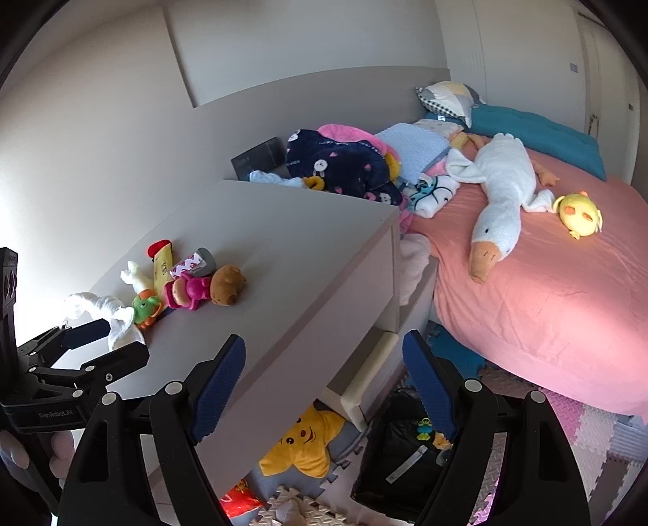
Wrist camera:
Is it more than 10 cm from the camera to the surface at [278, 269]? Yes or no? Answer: yes
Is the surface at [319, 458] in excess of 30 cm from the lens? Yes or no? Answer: yes
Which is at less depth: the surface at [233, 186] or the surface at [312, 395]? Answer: the surface at [312, 395]
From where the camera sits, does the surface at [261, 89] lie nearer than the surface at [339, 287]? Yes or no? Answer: no
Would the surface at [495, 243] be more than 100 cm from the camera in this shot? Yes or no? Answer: no
